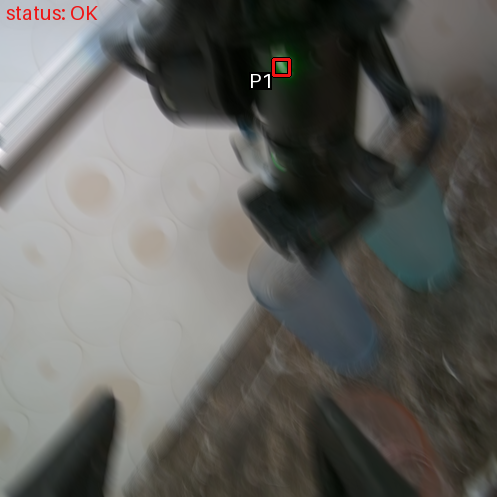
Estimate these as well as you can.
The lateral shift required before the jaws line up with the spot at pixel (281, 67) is 0.03m to the right.
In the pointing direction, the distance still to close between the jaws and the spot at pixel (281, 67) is 0.09m.
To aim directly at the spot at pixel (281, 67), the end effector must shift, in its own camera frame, up.
